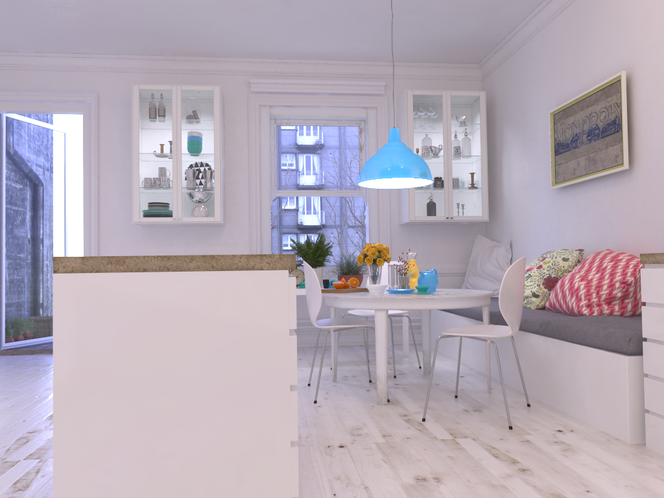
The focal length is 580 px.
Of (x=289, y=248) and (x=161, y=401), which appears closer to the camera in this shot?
(x=161, y=401)

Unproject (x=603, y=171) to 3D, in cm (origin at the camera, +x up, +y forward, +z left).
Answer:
(52, 388, -183)

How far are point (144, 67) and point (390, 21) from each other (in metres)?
2.51

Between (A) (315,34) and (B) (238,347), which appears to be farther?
(A) (315,34)

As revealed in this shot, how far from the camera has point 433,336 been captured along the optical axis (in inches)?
217

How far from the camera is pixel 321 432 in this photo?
2792mm

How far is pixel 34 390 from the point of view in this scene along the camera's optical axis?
3895 millimetres

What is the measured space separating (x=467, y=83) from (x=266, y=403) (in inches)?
209

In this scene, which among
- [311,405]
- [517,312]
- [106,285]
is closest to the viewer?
[106,285]

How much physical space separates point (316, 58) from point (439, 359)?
323 cm

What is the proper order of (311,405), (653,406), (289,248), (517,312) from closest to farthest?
1. (653,406)
2. (517,312)
3. (311,405)
4. (289,248)

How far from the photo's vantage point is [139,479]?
61.2 inches

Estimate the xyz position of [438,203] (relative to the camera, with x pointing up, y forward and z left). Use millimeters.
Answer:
(445, 5672, -1046)

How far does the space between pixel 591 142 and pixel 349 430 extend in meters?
2.66

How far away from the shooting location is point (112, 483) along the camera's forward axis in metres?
1.55

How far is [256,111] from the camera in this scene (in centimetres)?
589

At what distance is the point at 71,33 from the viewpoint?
5.15 m

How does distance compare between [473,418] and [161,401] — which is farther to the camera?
[473,418]

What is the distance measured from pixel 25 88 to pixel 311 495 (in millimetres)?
5254

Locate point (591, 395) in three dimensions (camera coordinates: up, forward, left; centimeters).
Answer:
(-73, 284, -128)

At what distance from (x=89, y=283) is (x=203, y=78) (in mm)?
4701

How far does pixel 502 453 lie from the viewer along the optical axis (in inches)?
96.3

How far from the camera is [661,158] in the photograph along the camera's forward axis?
3.40 meters
